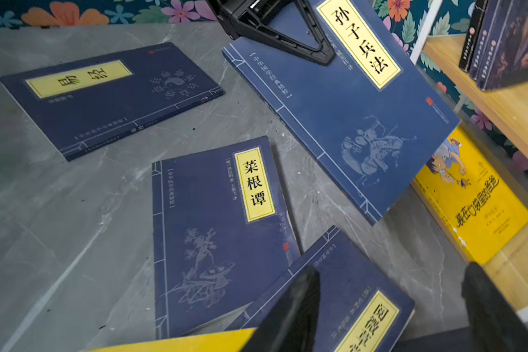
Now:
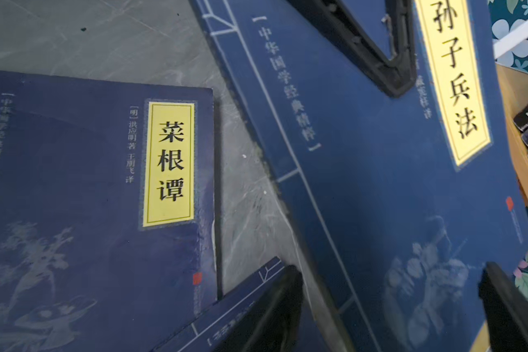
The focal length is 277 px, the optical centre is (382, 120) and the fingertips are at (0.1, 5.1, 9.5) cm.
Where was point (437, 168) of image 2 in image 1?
[365, 92]
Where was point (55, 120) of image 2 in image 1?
[193, 177]
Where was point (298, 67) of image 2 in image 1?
[273, 66]
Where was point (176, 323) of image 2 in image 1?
[279, 271]
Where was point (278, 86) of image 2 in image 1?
[267, 77]
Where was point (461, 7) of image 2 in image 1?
[349, 7]
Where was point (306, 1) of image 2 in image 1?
[267, 39]
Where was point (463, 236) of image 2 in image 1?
[394, 123]
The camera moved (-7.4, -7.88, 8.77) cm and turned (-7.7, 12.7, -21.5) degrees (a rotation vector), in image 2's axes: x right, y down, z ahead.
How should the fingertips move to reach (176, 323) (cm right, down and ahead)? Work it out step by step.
Match in image 1: (279, 271)
Lens distortion: small
Corrected for the turn = (279, 271) rotated by (7.7, -12.7, 21.5) degrees = (163, 181)
Parallax in y = 181 − 323 = -142 px
Pixels from centre = 181 − 120 = 61 px
Depth = (focal length × move down − pixels from centre × move ahead) ÷ parallax = (277 × (-7.88) − 61 × 8.77) ÷ (-142) = (-2182.76 − 534.97) ÷ (-142) = -2717.73 ÷ (-142) = 19.1 cm
Right of the camera ≈ -14.3 cm
Down from the camera ≈ 13.1 cm
Offset = (right, down, depth) − fingertips = (-14.3, 13.1, 19.1) − (0.1, 5.1, 9.5) = (-14.4, 8.0, 9.6) cm
If I closed now, would that point be between the fingertips? no
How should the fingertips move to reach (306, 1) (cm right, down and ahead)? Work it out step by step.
Match in image 1: (267, 39)
Lens distortion: small
Corrected for the turn = (267, 39) rotated by (7.7, -12.7, 21.5) degrees = (232, -72)
Parallax in x = 232 − 306 = -74 px
Pixels from centre = 232 − 382 = -150 px
Depth = (focal length × move right − pixels from centre × move ahead) ÷ parallax = (277 × (-7.4) − (-150) × 8.77) ÷ (-74) = (-2049.8 − (-1315.5)) ÷ (-74) = -734.3 ÷ (-74) = 9.9 cm
Right of the camera ≈ -2.7 cm
Down from the camera ≈ -3.9 cm
Offset = (right, down, depth) − fingertips = (-2.7, -3.9, 9.9) − (0.1, 5.1, 9.5) = (-2.8, -9.0, 0.4) cm
If I closed now, would that point be between the fingertips? no
